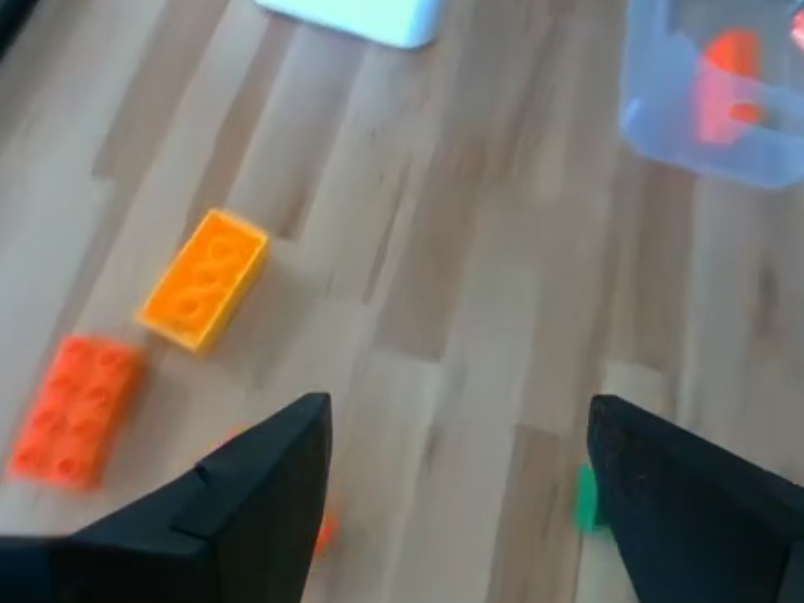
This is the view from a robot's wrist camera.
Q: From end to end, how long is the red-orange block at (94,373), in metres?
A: 0.064
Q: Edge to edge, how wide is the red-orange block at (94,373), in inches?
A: 1.4
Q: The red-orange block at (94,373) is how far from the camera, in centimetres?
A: 25.9
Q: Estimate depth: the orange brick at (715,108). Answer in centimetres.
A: 32.1
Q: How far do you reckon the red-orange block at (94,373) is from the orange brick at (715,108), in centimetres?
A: 34.1
